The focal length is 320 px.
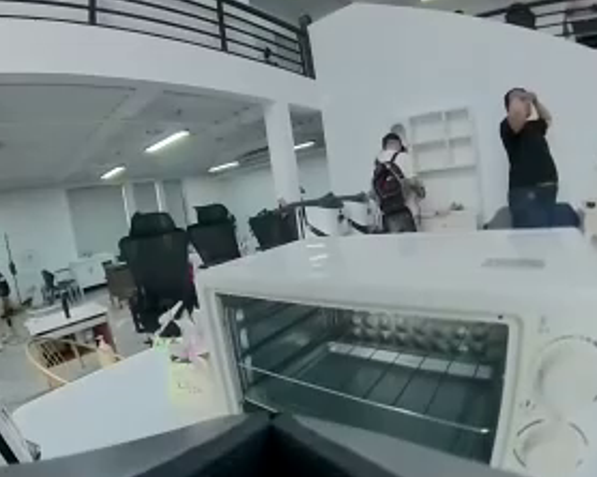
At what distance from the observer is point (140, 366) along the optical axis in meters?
0.708

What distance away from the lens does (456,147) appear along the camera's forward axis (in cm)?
342.4

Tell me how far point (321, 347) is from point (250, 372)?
0.150m

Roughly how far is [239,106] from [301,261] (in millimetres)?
4615

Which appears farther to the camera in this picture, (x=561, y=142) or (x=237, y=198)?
(x=237, y=198)

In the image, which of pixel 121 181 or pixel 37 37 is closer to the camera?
pixel 37 37

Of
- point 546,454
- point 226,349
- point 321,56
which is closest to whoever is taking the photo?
point 546,454

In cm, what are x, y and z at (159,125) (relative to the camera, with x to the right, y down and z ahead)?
(-204.2, -171.7, 448.5)

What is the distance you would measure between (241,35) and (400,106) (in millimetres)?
2243

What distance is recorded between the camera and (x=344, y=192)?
14.625 feet

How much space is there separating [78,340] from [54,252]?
4667 mm

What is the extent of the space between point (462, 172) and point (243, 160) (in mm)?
4443

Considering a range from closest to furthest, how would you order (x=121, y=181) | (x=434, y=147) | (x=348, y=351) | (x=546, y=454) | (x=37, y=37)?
(x=546, y=454)
(x=348, y=351)
(x=37, y=37)
(x=434, y=147)
(x=121, y=181)

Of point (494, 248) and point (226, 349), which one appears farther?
point (226, 349)

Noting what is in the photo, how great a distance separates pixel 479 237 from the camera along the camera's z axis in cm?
37.9

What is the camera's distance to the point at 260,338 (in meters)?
0.434

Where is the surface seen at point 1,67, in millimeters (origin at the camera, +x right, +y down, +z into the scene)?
(-2067, -1267, 1631)

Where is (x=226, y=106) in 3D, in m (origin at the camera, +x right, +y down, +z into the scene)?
(-0.990, -1.878, 4.360)

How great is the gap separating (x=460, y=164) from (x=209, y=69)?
2863 mm

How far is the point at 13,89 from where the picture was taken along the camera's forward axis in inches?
84.45

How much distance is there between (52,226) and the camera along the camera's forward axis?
555.1cm

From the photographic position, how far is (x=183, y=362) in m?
0.541

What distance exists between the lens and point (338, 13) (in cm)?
407.0
